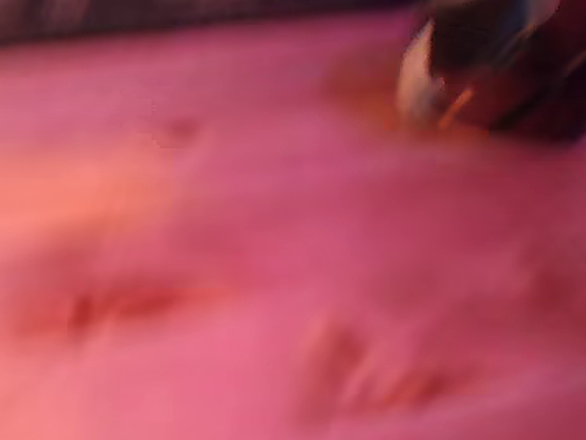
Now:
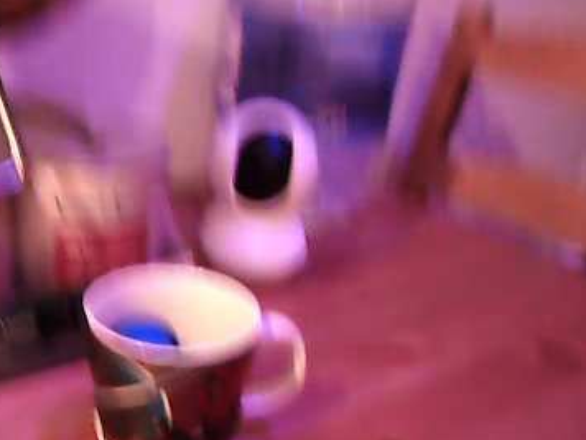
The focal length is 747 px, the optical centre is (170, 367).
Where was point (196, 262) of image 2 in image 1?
out of view
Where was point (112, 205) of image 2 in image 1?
out of view
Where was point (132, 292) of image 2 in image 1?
out of view
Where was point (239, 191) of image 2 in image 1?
out of view
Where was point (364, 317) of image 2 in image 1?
out of view
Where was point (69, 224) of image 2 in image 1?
out of view
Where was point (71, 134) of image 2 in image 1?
out of view
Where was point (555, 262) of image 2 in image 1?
out of view
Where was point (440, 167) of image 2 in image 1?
out of view
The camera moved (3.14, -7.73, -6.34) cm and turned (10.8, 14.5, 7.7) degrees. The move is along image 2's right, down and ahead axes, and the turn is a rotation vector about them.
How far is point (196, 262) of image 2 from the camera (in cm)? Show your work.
Same point in image 1: out of view, so can't triangulate
Estimated depth ≈ 56.6 cm
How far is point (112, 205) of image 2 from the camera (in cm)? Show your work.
Same point in image 1: out of view, so can't triangulate
Estimated depth ≈ 38.1 cm
